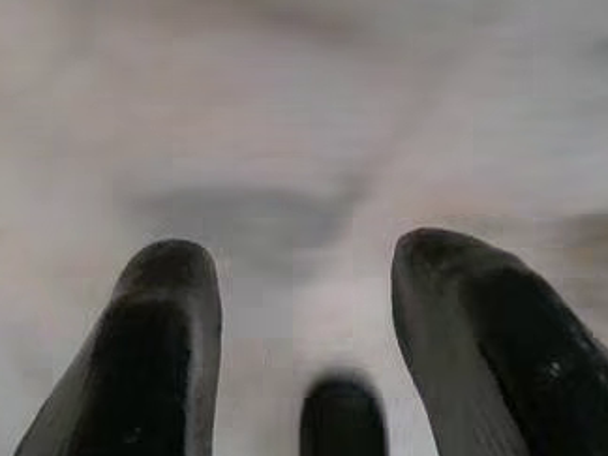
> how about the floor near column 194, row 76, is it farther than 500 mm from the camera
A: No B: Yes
B
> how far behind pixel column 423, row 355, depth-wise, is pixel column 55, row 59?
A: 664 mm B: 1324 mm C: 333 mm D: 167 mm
A
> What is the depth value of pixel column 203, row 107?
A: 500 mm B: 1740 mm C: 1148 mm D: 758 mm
D
